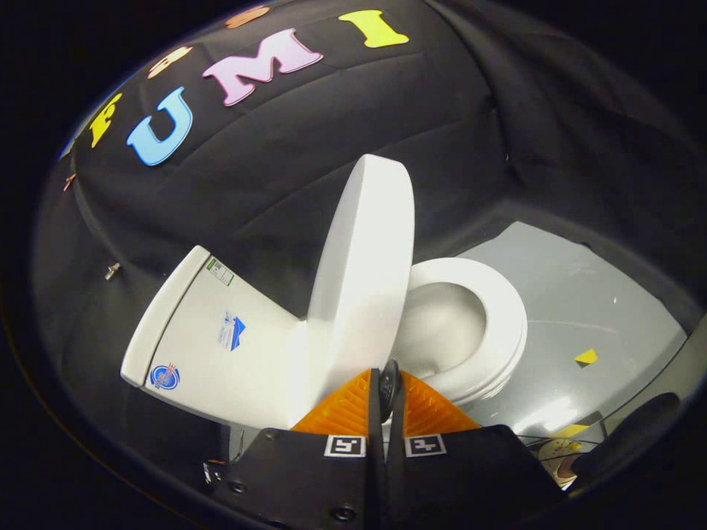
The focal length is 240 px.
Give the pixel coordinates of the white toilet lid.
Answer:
(361, 280)

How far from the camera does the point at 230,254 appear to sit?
883mm

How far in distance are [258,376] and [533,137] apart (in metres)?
1.130

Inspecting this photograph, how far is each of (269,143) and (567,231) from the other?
3.711 ft

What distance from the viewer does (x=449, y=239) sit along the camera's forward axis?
3.174ft

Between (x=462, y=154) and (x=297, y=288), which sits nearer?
(x=462, y=154)

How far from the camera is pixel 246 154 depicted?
0.655m

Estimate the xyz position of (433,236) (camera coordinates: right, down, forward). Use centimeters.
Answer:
(32.4, -13.6, 94.5)

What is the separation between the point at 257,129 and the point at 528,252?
101.8 cm

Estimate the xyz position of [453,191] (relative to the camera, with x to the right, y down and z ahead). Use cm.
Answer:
(36.9, -32.6, 82.3)

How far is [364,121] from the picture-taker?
0.628m

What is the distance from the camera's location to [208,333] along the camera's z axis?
348mm

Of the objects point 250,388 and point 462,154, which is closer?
point 250,388

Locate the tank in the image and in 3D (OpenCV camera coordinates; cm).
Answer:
(218, 338), at (-24.3, 14.3, 36.0)

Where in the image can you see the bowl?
(439, 324)

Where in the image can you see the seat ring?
(505, 324)

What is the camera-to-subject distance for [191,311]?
13.58 inches

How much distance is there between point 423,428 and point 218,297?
1.479 ft

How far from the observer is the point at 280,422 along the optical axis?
1.096 ft

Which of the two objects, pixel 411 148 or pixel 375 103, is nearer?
pixel 375 103

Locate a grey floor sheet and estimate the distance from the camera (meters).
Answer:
(593, 294), 0.422 meters

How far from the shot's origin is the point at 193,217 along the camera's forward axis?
29.86 inches
